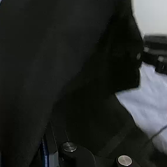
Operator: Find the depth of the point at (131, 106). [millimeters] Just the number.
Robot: 552
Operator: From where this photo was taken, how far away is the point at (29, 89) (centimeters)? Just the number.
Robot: 7.7
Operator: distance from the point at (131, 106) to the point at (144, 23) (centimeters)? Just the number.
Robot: 64.2
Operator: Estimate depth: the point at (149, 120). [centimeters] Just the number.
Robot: 56.7
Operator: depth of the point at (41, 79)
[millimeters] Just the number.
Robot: 79
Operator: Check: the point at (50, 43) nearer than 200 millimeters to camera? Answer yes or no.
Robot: Yes
